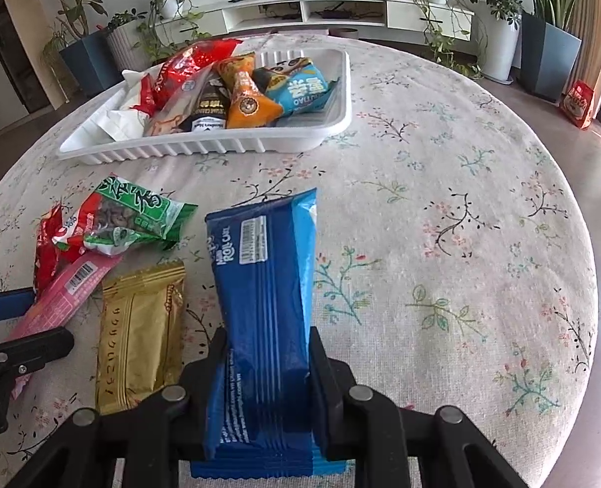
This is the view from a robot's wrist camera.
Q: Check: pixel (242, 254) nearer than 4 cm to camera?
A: nope
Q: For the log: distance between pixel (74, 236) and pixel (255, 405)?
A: 14.0 cm
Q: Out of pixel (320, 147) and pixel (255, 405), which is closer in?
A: pixel (255, 405)
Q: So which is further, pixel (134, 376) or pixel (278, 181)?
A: pixel (278, 181)
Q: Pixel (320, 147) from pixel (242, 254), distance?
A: 13.8 cm
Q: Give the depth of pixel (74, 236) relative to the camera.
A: 13.9 cm
